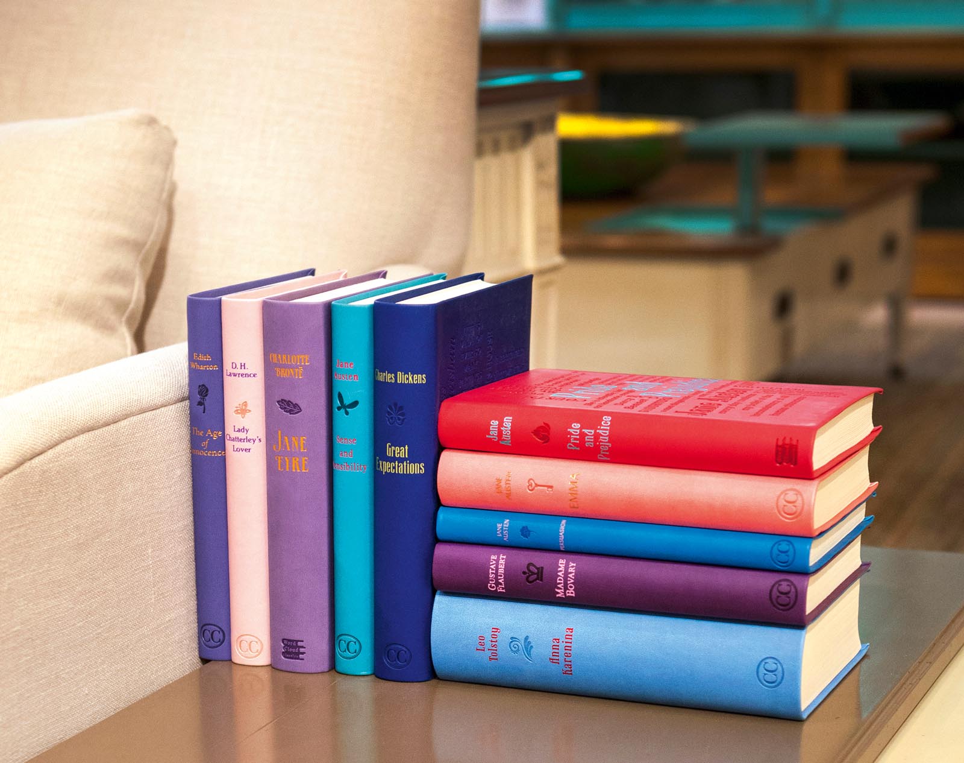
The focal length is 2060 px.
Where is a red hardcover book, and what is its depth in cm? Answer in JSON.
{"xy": [663, 423], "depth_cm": 94.9}
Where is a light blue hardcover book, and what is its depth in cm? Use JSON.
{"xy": [648, 654], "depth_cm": 96.2}
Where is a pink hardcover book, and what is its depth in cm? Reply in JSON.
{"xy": [654, 493], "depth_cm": 95.0}
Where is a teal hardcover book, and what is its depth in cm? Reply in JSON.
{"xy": [355, 474], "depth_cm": 100.5}
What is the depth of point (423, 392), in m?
0.987
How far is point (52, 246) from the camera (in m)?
1.204
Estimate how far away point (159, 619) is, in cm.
103.3
